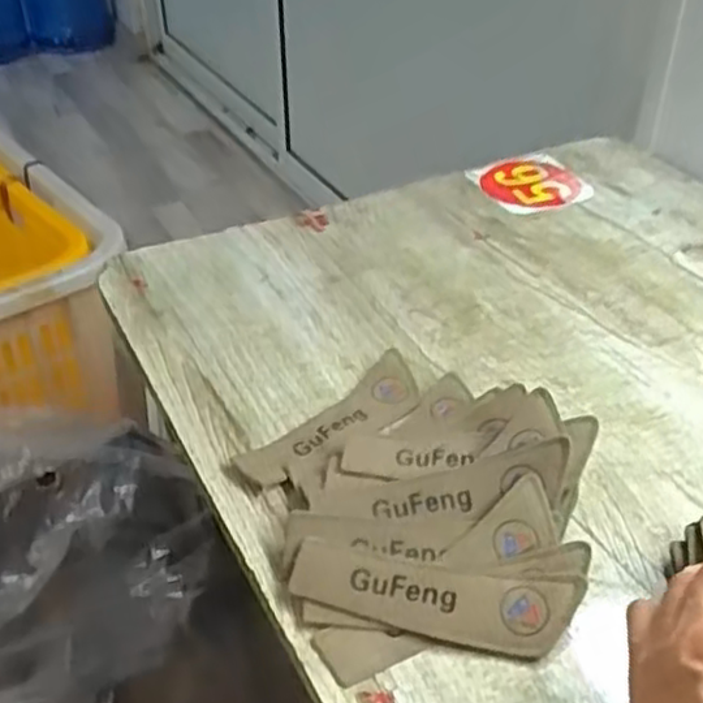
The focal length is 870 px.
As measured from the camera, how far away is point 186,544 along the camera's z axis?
0.878 metres

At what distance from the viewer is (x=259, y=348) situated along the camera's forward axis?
0.674 metres

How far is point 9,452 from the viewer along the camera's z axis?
34.90 inches

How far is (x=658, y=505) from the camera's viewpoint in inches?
21.27

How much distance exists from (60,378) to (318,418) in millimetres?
751

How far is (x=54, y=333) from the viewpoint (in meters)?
1.162

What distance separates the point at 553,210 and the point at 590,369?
26.6cm

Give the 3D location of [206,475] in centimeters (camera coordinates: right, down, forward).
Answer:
(-9.4, 8.1, 56.1)

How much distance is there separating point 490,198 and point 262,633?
1.582 feet

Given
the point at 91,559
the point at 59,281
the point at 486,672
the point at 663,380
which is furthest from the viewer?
the point at 59,281

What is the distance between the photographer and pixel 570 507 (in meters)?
0.519

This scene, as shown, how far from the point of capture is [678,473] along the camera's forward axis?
565 millimetres

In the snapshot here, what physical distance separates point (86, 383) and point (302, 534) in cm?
85.4

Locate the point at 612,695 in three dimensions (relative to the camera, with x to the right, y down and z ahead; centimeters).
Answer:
(13.4, 17.7, 44.0)

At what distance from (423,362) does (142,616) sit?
0.383m

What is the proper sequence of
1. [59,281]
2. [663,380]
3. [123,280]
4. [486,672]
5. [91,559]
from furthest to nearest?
[59,281], [91,559], [123,280], [663,380], [486,672]

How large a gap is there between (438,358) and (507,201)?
283 mm

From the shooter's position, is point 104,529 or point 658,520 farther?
point 104,529

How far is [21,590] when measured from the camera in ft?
2.667

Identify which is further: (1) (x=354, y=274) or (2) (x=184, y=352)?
(1) (x=354, y=274)

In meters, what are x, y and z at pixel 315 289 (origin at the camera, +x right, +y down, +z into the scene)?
(-0.031, -0.053, 0.751)

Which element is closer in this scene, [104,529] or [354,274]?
[354,274]

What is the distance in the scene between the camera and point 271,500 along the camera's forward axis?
0.541 meters
